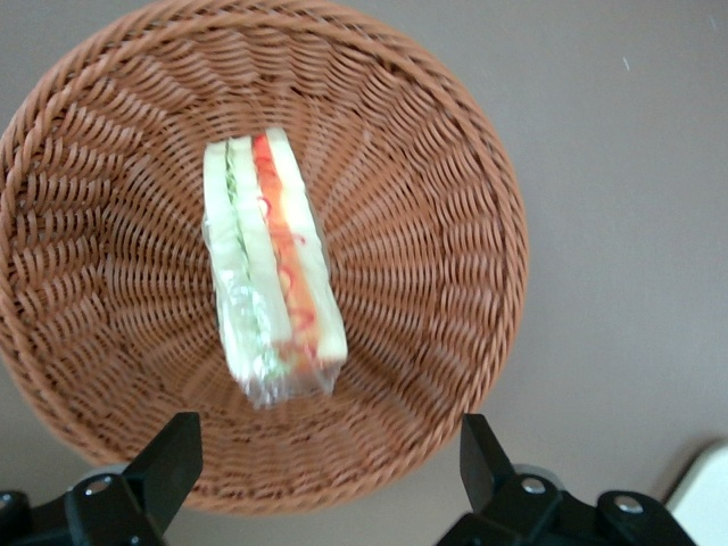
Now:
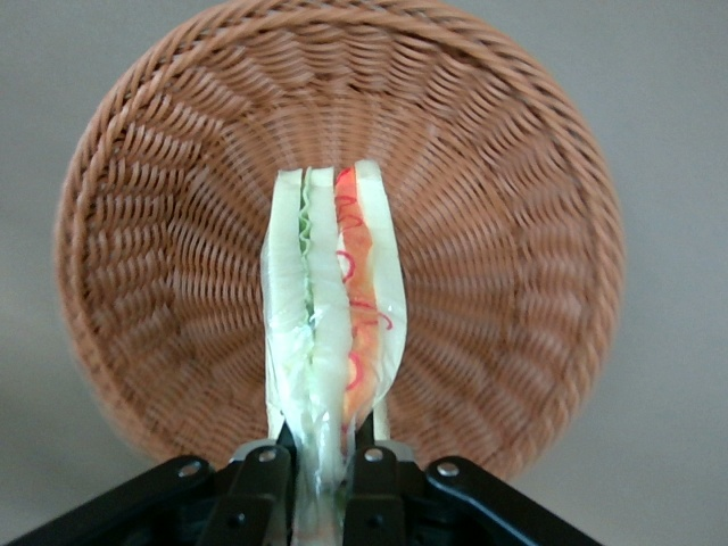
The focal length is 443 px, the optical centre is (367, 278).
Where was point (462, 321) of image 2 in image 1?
[390, 312]
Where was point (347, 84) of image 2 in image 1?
[290, 87]
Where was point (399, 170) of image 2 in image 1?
[336, 170]
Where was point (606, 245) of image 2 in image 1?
[513, 241]
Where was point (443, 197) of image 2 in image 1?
[375, 196]
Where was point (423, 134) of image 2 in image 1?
[359, 139]
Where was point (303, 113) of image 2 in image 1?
[246, 110]
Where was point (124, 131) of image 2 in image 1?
[63, 113]
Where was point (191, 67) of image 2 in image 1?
[139, 55]
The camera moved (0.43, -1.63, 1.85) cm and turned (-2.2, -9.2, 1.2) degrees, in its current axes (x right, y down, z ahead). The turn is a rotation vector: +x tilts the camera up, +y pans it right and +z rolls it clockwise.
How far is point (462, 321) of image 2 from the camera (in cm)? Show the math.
In image 1: (390, 312)
Lens distortion: small
Corrected for the turn = (390, 312) rotated by (2.2, 9.2, -1.2) degrees = (463, 294)
Shift in y = 294 - 321 = -27 px
Pixels from centre = 294 - 278 = 16 px
Depth = (focal length * move down - pixels from centre * move ahead) / shift = (443 * (-1.63) - 16 * 1.85) / (-27) = (-722.09 - 29.6) / (-27) = -751.69 / (-27) = 27.8 cm
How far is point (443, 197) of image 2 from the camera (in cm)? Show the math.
In image 1: (375, 196)
Lens distortion: small
Corrected for the turn = (375, 196) rotated by (2.2, 9.2, -1.2) degrees = (445, 176)
Shift in y = 176 - 197 = -21 px
Pixels from centre = 176 - 278 = -102 px
Depth = (focal length * move down - pixels from centre * move ahead) / shift = (443 * (-1.63) - (-102) * 1.85) / (-21) = (-722.09 - (-188.7)) / (-21) = -533.39 / (-21) = 25.4 cm
